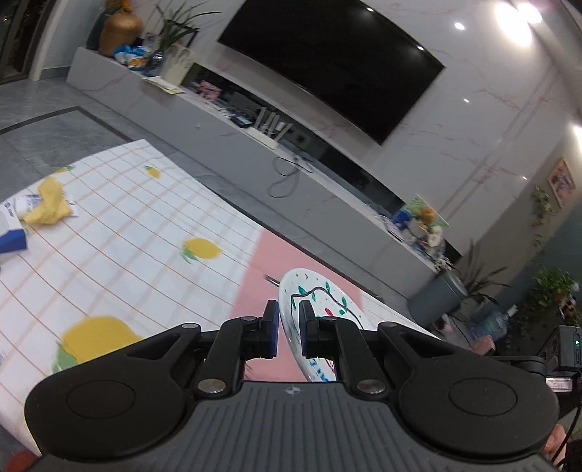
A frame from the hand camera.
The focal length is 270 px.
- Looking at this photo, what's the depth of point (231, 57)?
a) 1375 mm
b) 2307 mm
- a
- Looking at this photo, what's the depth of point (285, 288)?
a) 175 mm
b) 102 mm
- a
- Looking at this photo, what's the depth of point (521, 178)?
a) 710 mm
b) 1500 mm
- b
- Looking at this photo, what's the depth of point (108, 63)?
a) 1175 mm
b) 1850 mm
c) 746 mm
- a
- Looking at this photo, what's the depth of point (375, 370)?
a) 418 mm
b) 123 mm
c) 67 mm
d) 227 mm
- c
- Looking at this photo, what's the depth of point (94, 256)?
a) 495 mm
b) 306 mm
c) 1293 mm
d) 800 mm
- b
